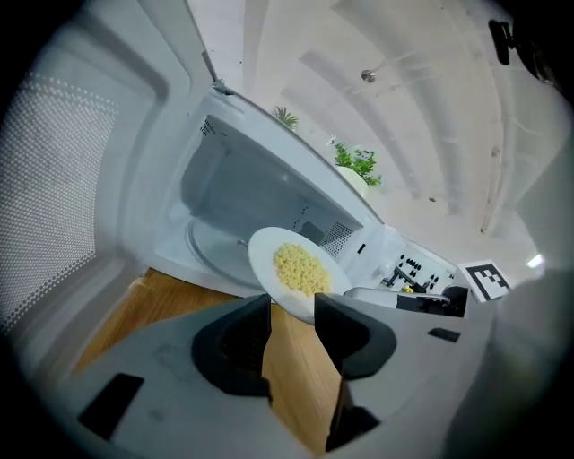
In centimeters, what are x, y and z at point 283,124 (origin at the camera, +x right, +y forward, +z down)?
(-0.6, 12.8, -11.5)

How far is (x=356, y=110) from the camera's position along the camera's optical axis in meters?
2.332

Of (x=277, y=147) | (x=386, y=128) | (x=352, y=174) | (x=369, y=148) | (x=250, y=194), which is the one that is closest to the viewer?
(x=277, y=147)

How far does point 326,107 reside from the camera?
265.5 centimetres

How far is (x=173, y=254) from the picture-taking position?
15.6cm

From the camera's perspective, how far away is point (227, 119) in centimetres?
11.0

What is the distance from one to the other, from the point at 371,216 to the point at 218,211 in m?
0.391

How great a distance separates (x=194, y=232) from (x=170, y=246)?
0.057m

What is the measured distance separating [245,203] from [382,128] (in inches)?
148.37

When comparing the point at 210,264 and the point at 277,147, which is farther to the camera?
the point at 210,264

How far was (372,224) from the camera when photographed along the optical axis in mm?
235

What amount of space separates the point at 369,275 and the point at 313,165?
23.6 cm

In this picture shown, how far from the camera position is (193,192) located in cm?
27.2

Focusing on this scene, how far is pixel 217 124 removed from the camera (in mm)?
116

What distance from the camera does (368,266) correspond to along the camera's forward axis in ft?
0.780

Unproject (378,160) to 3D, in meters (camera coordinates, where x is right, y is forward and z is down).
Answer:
(2.730, 3.436, -2.082)

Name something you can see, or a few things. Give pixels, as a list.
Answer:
- plate (297, 268)
- empty glass turntable (216, 252)

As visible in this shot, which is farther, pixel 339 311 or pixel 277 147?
pixel 277 147
